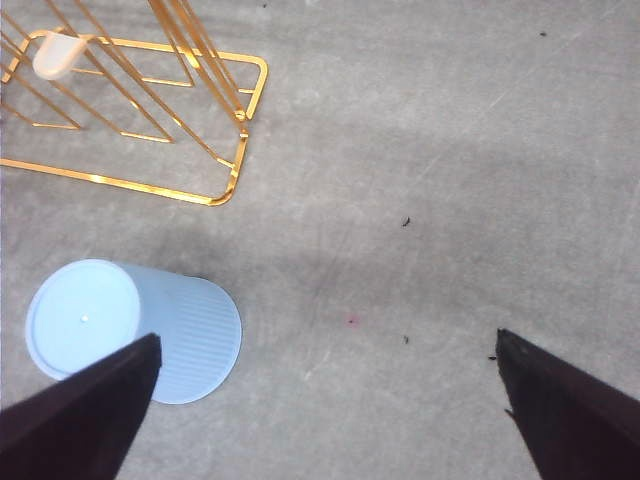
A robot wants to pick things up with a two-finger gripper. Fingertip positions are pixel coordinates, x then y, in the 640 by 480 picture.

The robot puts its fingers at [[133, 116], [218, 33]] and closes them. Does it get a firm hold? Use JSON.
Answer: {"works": false, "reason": "misses"}

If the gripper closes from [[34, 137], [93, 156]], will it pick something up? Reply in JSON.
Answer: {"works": false, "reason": "misses"}

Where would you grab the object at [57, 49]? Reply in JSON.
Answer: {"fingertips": [[72, 74], [130, 91]]}

